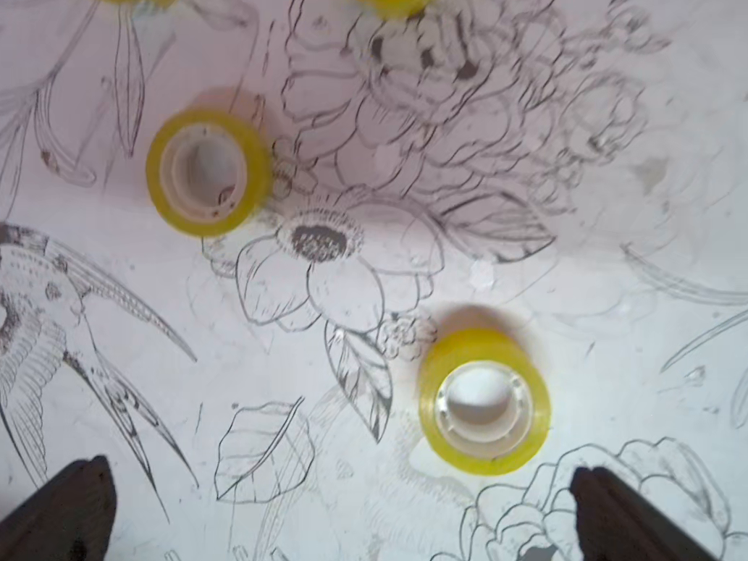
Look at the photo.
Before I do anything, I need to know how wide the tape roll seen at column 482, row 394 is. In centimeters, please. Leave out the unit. 5
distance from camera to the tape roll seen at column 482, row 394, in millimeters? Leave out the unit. 197
